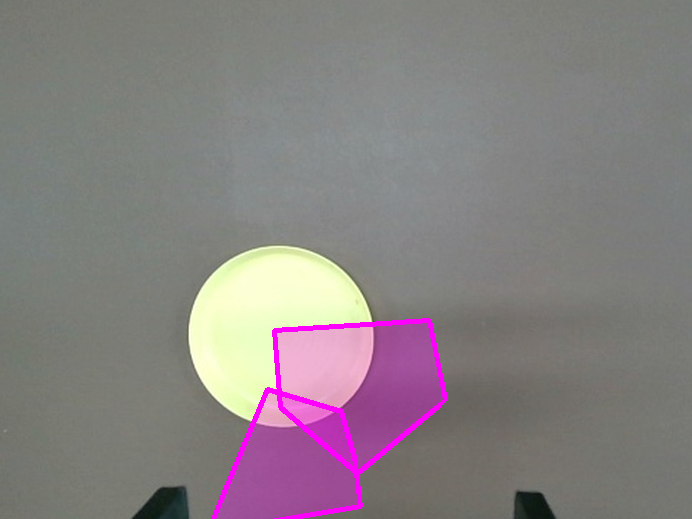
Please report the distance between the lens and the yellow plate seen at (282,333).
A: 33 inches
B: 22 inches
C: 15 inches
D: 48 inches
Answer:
B
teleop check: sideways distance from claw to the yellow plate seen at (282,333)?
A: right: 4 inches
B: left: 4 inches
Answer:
B
